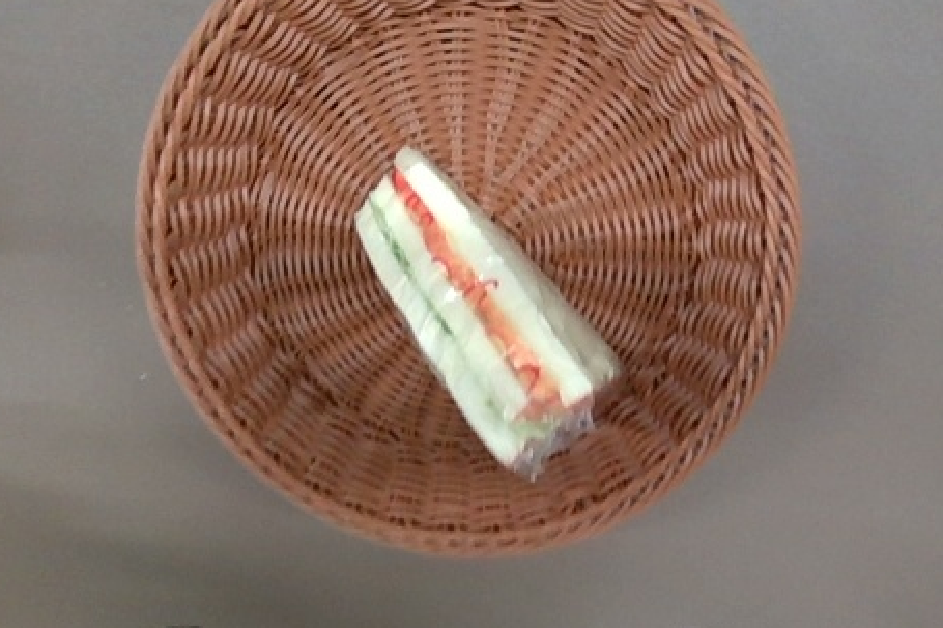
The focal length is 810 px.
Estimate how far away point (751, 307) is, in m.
0.364
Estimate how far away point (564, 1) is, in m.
0.345
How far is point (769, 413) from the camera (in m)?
0.436
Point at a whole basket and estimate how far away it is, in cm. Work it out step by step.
Pixel: (500, 32)
Endpoints: (139, 221), (798, 221)
Size in pixels = 798 - 139 = 659 px
Physical size ~ 28.6 cm
Depth = focal length * physical size / size in pixels = 810 * 28.6 / 659 = 35.2 cm
